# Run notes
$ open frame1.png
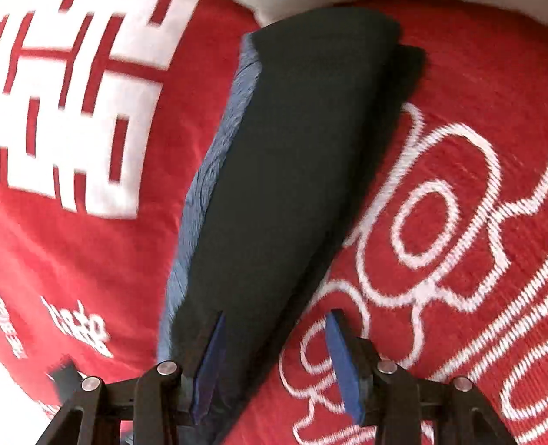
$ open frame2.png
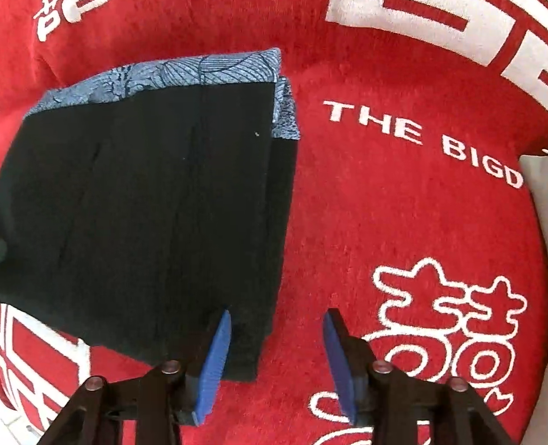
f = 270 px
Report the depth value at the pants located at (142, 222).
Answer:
124 mm
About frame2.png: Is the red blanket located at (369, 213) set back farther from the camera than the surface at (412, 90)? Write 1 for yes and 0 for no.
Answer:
0
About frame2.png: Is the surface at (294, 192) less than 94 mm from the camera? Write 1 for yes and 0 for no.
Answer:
0
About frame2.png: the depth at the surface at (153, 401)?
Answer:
54 mm
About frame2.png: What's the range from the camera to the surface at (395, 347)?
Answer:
149 mm
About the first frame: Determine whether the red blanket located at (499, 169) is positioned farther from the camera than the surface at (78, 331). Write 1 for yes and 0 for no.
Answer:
0
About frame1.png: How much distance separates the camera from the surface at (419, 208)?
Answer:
99 mm
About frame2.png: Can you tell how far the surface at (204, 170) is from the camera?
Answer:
130 mm
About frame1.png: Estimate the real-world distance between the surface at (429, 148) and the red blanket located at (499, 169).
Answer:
33 mm
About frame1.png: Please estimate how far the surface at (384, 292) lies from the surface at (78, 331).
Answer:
550 mm
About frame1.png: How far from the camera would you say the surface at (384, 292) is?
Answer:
108 mm
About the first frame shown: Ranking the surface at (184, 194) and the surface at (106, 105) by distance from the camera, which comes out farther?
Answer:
the surface at (184, 194)
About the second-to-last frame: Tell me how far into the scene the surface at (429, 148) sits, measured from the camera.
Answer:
97 mm
